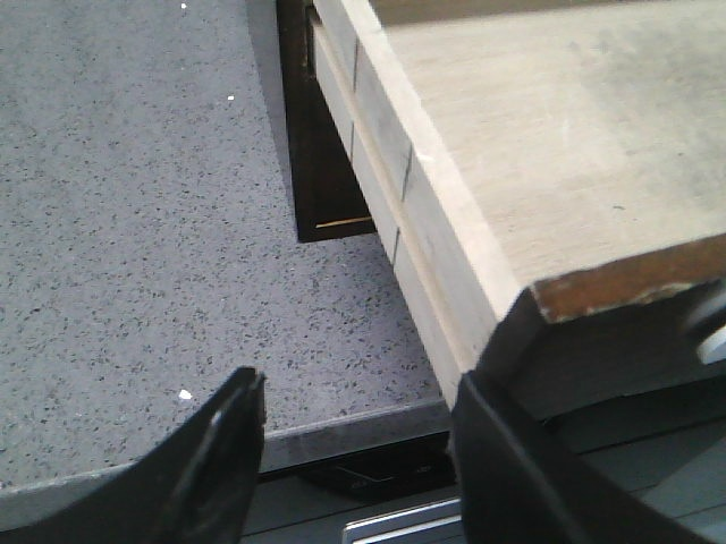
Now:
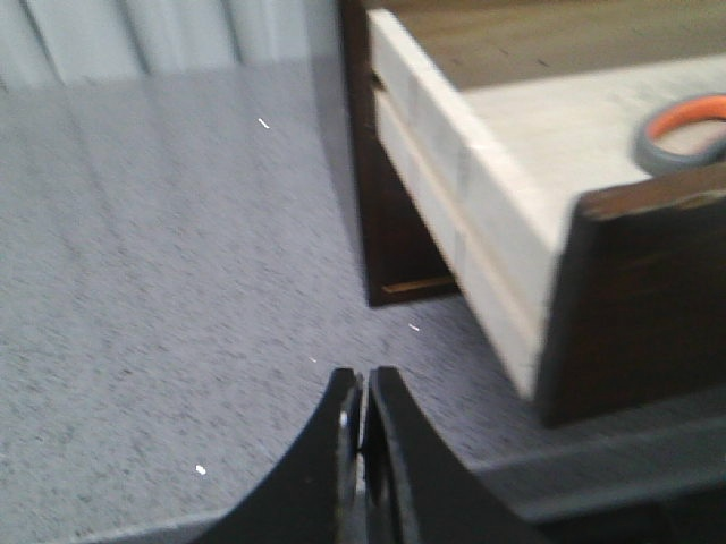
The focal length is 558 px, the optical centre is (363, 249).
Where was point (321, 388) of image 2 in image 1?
[248, 329]
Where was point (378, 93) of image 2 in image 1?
[315, 28]
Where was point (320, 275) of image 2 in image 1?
[247, 201]
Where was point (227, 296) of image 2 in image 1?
[145, 221]
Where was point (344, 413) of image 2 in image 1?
on the gripper
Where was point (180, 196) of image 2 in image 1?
[85, 91]
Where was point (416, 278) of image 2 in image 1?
[348, 214]
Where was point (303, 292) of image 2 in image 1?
[228, 221]
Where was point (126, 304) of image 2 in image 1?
[29, 226]
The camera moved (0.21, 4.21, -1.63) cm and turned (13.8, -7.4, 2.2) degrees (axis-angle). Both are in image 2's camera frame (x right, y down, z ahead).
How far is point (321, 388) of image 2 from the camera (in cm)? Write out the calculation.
Same point in image 1: (248, 329)
Lens distortion: small
Without the rotation = (248, 329) rotated by (-13.8, 7.4, -2.2) degrees = (323, 475)
Parallax in y = 475 - 388 = 87 px
Pixels from centre = 475 - 249 = 226 px
Depth = (focal length · move down - pixels from centre · move ahead) / parallax = (558 · 4.21 - 226 · (-1.63)) / 87 = (2349.18 - (-368.38)) / 87 = 2717.56 / 87 = 31.2 cm
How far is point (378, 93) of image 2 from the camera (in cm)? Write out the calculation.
Same point in image 1: (315, 28)
Lens distortion: small
Without the rotation = (315, 28) rotated by (-13.8, 7.4, -2.2) degrees = (383, 174)
Parallax in y = 174 - 93 = 81 px
Pixels from centre = 174 - 249 = -75 px
Depth = (focal length · move down - pixels from centre · move ahead) / parallax = (558 · 4.21 - (-75) · (-1.63)) / 81 = (2349.18 - 122.25) / 81 = 2226.93 / 81 = 27.5 cm
